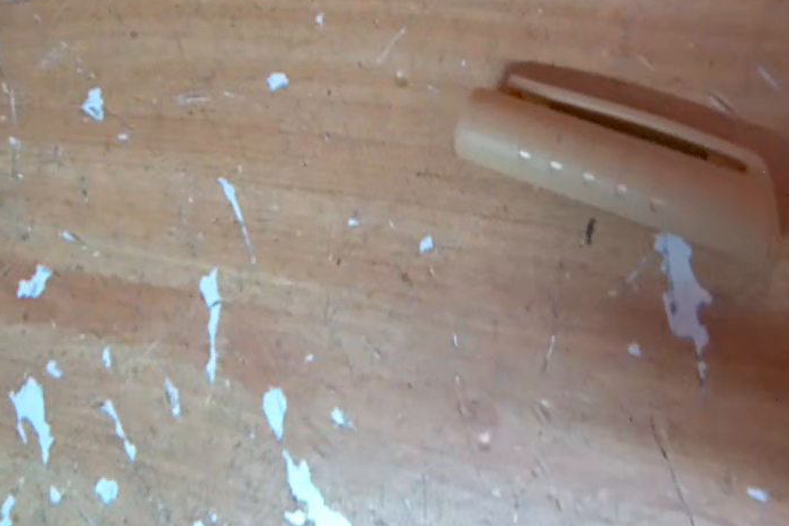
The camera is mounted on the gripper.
End to end, the tan cap spans about 6 centimetres.
A gripper closing on the tan cap needs an opening of about 2 centimetres.
As far as I can tell, the tan cap is 13 centimetres from the camera.
